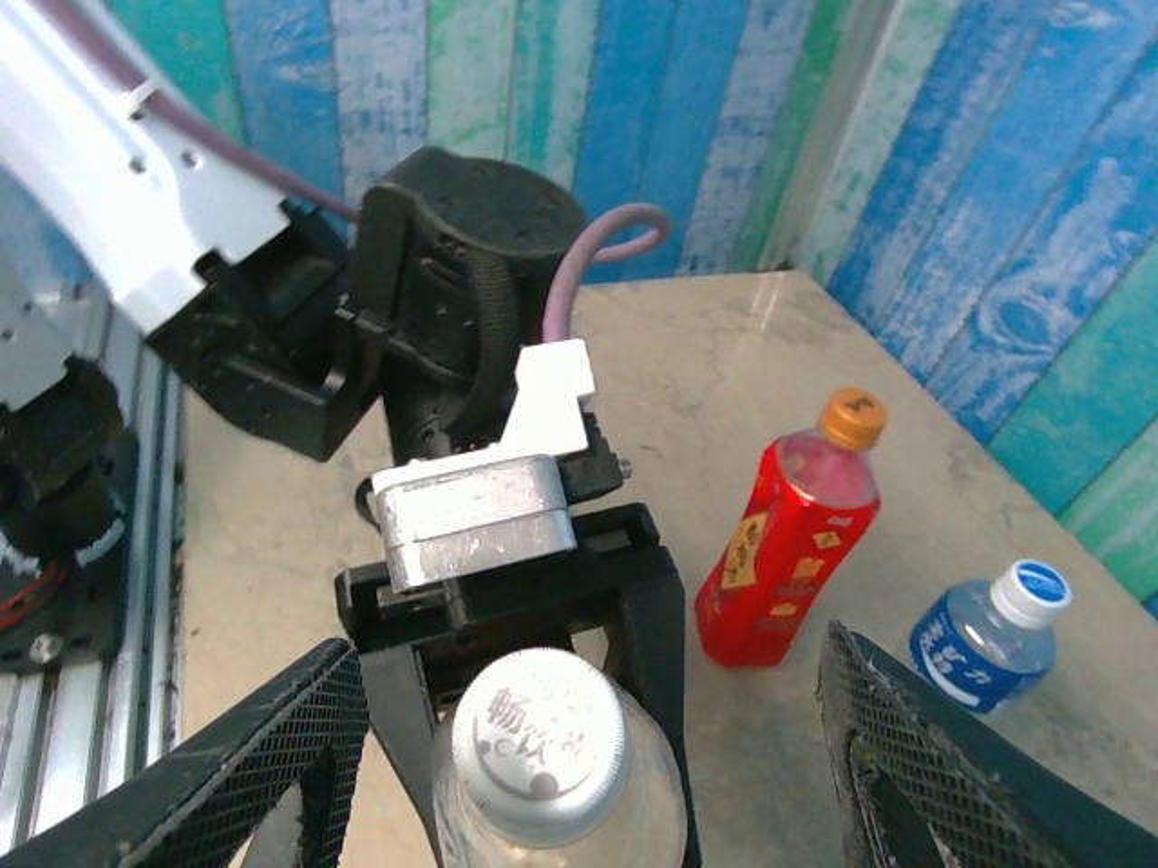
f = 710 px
Give me the direct distance from the blue-label bottle @ 977,642 to the blue cap @ 1037,583. In meters, please. 0.045
gripper aperture needed for the orange cap @ 854,420 (meters)? 0.030
Jaw opening for the red-and-yellow bottle @ 784,545 (meters)? 0.063
Depth-wise, which is further back, the blue cap @ 1037,583 or the white cap @ 540,718? blue cap
Estimate depth: the orange cap @ 854,420. In meters, please. 0.347
